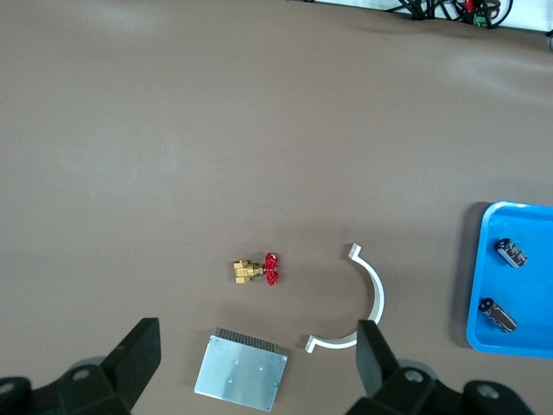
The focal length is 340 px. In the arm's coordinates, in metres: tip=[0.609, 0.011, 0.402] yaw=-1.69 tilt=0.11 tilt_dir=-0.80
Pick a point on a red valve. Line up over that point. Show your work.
Red valve: at (271, 259)
Spot straight below the gripper: (257, 248)
Gap right in the picture ≈ 0.023 m
Gap up in the picture ≈ -0.015 m
Picture right, in the arm's axes = (cos(yaw), sin(yaw)) = (cos(-1.69), sin(-1.69)) = (-0.119, -0.993)
Picture up, in the arm's axes = (-sin(yaw), cos(yaw)) = (0.993, -0.119)
Move = gap right * picture right + gap up * picture up = 0.023 * (-0.119, -0.993) + (-0.015) * (0.993, -0.119) = (-0.018, -0.021) m
Target = tip + move = (0.609, 0.011) + (-0.018, -0.021) = (0.591, -0.010) m
Distance to move = sqrt((-0.018)^2 + (-0.021)^2) = 0.028 m
Lined up before moving (within 0.02 m)? 0.028 >= 0.02, so no
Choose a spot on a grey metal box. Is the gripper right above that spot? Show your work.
Grey metal box: at (243, 367)
Spot straight below the gripper: (257, 248)
Gap right in the picture ≈ -0.026 m
Gap up in the picture ≈ -0.187 m
Picture right, in the arm's axes = (cos(yaw), sin(yaw)) = (cos(-1.69), sin(-1.69)) = (-0.119, -0.993)
Picture up, in the arm's axes = (-sin(yaw), cos(yaw)) = (0.993, -0.119)
Move = gap right * picture right + gap up * picture up = -0.026 * (-0.119, -0.993) + (-0.187) * (0.993, -0.119) = (-0.183, 0.048) m
Target = tip + move = (0.609, 0.011) + (-0.183, 0.048) = (0.426, 0.059) m
Distance to move = sqrt((-0.183)^2 + 0.048^2) = 0.189 m
Lined up (within 0.02 m)? 0.189 >= 0.02, so no
